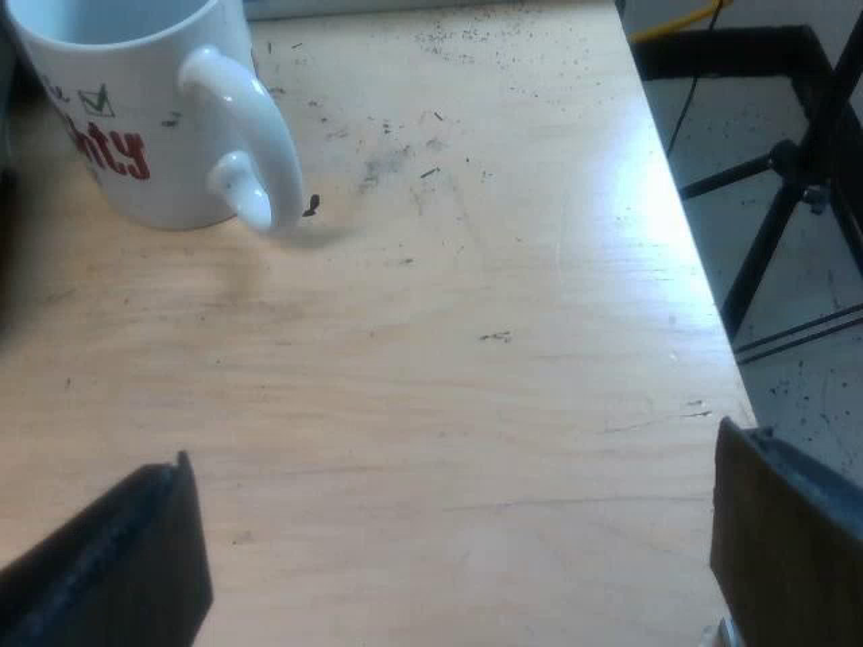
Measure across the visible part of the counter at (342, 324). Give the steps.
Real size ≈ 28.1 cm
Edges: (8, 324), (719, 324)
Size in the image = 719 - 8 = 711 px
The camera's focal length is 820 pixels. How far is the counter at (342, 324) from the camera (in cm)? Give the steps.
Distance from the camera = focal length * real size / size in the image = 820 * 28.1 / 711 = 32.4 cm
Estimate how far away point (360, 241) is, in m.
0.351
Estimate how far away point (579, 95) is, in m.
0.399
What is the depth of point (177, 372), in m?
0.316
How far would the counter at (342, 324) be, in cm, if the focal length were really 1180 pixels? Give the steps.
Distance from the camera = focal length * real size / size in the image = 1180 * 28.1 / 711 = 46.6 cm
